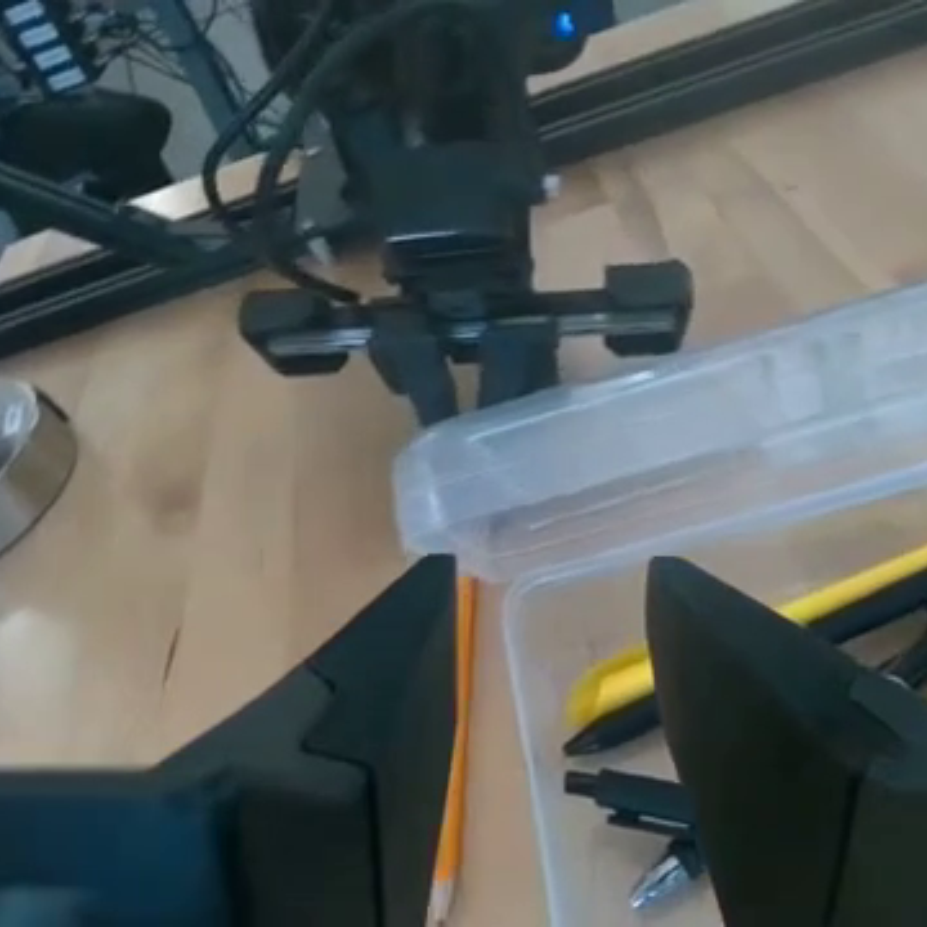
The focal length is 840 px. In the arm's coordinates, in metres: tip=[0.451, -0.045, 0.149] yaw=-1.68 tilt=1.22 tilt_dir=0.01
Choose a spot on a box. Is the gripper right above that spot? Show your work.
Box: at (750, 451)
Where the gripper would land: below the picture
Gap right in the picture ≈ 0.031 m
Gap up in the picture ≈ 0.041 m
Picture right, in the arm's axes = (cos(yaw), sin(yaw)) = (cos(-1.68), sin(-1.68)) = (-0.109, -0.994)
Picture up, in the arm's axes = (-sin(yaw), cos(yaw)) = (0.994, -0.109)
Move = gap right * picture right + gap up * picture up = 0.031 * (-0.109, -0.994) + 0.041 * (0.994, -0.109) = (0.037, -0.035) m
New position = tip + move = (0.451, -0.045) + (0.037, -0.035) = (0.488, -0.080) m
Length of the move = sqrt(0.037^2 + (-0.035)^2) = 0.051 m
Lined up (within 0.02 m)? 0.051 >= 0.02, so no
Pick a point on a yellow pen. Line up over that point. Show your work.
Yellow pen: at (619, 681)
Where the gripper would land: below the picture
Gap right in the picture ≈ -0.013 m
Gap up in the picture ≈ 0.082 m
Picture right, in the arm's axes = (cos(yaw), sin(yaw)) = (cos(-1.68), sin(-1.68)) = (-0.109, -0.994)
Picture up, in the arm's axes = (-sin(yaw), cos(yaw)) = (0.994, -0.109)
Move = gap right * picture right + gap up * picture up = -0.013 * (-0.109, -0.994) + 0.082 * (0.994, -0.109) = (0.083, 0.004) m
New position = tip + move = (0.451, -0.045) + (0.083, 0.004) = (0.534, -0.041) m
Length of the move = sqrt(0.083^2 + 0.004^2) = 0.083 m
Lined up already (within 0.02 m)? 0.083 >= 0.02, so no
